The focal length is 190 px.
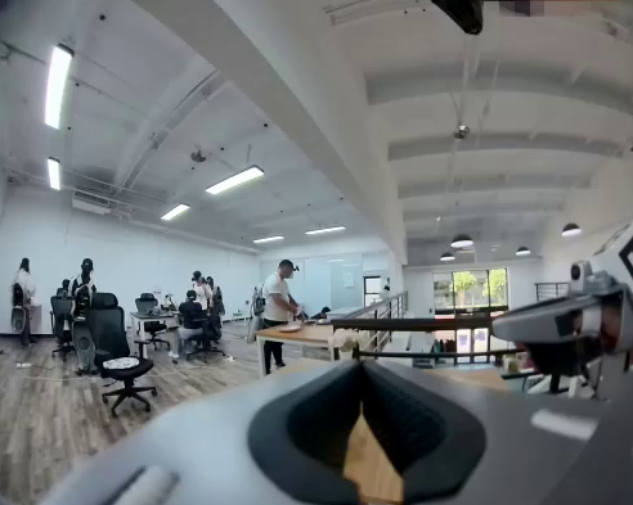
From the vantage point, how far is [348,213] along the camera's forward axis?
6063 mm

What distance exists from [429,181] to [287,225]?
15.510ft

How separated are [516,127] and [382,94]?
249.7cm

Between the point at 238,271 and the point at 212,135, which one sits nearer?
the point at 212,135

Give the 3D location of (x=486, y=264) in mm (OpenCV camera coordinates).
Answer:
(5055, 294, 4435)

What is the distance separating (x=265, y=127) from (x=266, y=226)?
175.89 inches

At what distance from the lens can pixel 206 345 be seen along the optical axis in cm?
351.2

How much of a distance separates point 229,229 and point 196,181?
2195 mm

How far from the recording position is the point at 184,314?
3.076 meters

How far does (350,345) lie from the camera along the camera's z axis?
774 millimetres

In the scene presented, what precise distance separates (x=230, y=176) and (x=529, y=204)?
24.070ft

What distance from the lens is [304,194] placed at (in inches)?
207.18

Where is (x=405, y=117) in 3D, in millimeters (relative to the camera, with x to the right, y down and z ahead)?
(1316, -2188, 2535)

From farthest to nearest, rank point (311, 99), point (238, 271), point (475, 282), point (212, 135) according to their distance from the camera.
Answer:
1. point (238, 271)
2. point (475, 282)
3. point (212, 135)
4. point (311, 99)

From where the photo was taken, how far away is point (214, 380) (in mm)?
2317

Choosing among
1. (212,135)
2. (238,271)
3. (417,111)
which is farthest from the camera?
(238,271)

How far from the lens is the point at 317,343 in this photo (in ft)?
5.606

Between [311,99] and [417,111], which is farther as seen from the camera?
[417,111]

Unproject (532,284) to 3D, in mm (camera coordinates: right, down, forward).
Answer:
(6487, 919, 3660)

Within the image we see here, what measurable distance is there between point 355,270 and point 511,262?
16.308 ft

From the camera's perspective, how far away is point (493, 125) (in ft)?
6.833

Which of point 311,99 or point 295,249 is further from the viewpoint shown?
point 295,249

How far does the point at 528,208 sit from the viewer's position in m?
3.504
